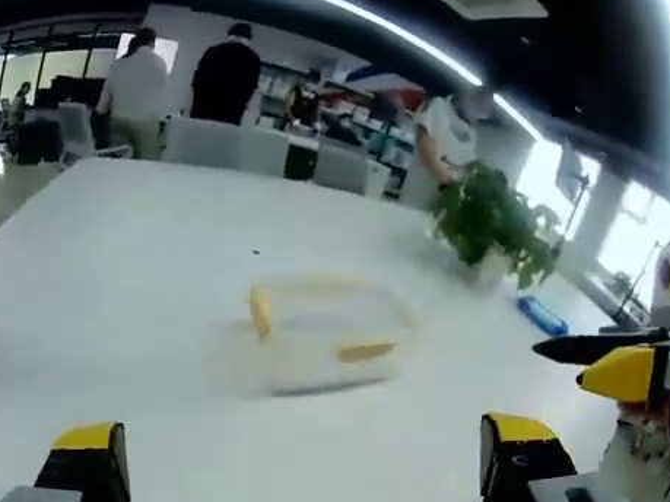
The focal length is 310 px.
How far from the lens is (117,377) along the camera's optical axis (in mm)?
213

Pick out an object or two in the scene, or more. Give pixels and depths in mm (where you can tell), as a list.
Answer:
- potted green plant (497, 226): 659 mm
- white table (120, 353): 237 mm
- clear plastic food container (329, 333)

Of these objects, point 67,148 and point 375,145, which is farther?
point 375,145

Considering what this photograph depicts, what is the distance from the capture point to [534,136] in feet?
14.676

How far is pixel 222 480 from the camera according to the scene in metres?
0.173

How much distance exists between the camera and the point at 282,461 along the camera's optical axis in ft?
0.681

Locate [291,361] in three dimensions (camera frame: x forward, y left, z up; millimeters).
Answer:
(321, 47, -120)

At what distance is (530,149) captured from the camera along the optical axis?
181.99 inches

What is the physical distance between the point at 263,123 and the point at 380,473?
17.088 ft

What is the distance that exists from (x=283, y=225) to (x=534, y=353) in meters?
0.622

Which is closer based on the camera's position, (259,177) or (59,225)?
(59,225)

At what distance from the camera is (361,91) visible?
5169 mm

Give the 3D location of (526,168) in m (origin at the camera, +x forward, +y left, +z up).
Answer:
(4.713, -3.491, 1.560)

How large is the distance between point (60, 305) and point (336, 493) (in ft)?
1.157

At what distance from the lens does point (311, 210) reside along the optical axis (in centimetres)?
84.9

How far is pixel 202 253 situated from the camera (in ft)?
1.511

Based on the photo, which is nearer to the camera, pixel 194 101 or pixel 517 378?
pixel 517 378

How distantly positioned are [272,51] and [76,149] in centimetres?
387.5
